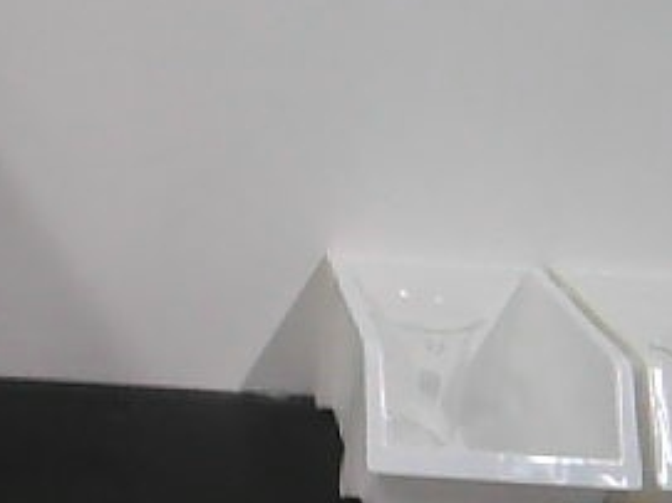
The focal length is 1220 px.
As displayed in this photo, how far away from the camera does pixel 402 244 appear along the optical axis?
0.90 m

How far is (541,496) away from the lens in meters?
0.72

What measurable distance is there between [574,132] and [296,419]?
279 millimetres

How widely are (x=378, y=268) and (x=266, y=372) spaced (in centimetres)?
11.4

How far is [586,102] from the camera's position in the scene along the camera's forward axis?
88.6cm

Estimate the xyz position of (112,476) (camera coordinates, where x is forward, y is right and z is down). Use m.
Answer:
(0.750, -0.138, 0.141)

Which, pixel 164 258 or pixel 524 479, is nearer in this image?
pixel 524 479

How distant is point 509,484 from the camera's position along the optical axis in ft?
2.29

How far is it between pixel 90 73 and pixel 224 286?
0.595 ft

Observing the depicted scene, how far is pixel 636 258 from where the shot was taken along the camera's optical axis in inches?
36.51

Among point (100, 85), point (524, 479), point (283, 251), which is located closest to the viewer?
point (524, 479)

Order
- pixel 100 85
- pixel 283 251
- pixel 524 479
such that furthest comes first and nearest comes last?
pixel 283 251 > pixel 100 85 > pixel 524 479

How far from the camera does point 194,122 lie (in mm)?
849

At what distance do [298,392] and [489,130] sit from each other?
0.770 ft

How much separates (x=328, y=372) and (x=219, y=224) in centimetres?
13.4

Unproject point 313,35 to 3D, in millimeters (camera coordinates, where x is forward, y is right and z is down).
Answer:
(844, -16, -147)

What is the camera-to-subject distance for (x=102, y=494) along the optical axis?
28.61 inches

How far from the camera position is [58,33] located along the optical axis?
2.683 ft

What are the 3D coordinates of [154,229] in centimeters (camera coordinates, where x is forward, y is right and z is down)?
(86.7, -12.8, -1.6)

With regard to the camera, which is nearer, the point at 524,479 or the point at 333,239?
the point at 524,479

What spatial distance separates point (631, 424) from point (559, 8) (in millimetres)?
298

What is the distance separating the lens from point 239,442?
0.82 metres

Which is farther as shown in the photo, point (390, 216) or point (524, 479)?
point (390, 216)
